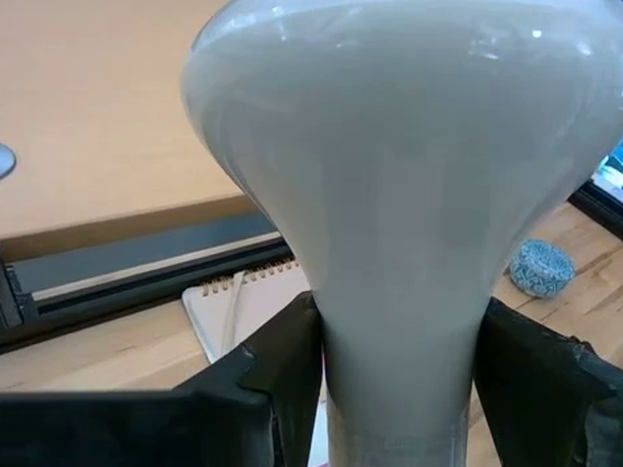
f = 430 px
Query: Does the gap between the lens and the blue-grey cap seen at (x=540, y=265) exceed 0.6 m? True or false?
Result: False
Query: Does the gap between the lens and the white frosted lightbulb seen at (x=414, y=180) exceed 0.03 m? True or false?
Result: True
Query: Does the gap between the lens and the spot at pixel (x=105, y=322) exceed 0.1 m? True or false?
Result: True
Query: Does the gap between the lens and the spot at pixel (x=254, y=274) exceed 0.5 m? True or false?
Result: False
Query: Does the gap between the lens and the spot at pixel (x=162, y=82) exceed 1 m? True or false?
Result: False
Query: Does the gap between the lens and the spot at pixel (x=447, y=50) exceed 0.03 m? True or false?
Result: True
